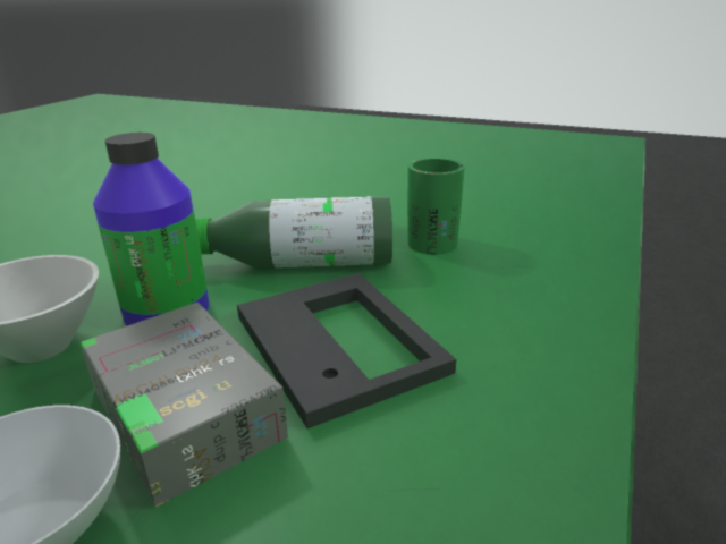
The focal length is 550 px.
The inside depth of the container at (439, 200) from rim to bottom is 6.9 centimetres.
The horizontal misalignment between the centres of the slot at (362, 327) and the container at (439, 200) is 16.5 centimetres.
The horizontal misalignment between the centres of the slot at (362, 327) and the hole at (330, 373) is 5.1 centimetres.
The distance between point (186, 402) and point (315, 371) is 8.2 centimetres.
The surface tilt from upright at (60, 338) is 34°.
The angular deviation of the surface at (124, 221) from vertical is 0°.
